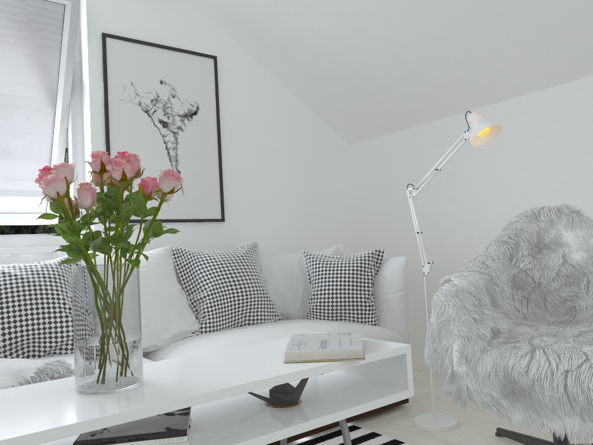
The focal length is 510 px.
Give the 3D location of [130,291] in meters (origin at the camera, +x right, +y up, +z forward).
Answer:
(-0.41, -0.17, 1.27)

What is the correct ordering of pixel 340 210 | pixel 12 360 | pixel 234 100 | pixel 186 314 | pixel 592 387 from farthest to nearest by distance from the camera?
pixel 340 210
pixel 234 100
pixel 186 314
pixel 12 360
pixel 592 387

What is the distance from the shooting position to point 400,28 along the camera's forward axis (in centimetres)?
278

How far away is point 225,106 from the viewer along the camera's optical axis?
3338 millimetres

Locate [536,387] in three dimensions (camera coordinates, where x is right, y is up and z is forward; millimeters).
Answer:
(735, -506, 1572)

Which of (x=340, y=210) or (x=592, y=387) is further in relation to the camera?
(x=340, y=210)

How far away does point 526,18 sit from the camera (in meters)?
2.44

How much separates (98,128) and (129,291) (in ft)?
6.03

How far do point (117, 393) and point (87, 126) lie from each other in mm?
2032

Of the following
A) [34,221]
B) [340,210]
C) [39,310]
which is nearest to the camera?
[39,310]

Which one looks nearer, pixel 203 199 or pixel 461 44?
pixel 461 44

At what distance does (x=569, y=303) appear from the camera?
6.68 feet

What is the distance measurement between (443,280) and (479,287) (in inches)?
5.4

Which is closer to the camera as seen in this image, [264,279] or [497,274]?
[497,274]

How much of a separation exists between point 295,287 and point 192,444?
5.47ft

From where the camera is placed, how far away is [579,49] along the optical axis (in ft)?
8.12

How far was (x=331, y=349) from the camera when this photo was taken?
4.83 feet

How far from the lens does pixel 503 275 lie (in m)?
2.16

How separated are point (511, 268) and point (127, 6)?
252 centimetres

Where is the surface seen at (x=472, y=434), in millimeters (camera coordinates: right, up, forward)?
(756, -910, 2209)

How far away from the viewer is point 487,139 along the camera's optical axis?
2.19 metres

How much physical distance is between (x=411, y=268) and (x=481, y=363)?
6.11 ft

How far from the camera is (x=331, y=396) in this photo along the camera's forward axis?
1.58m
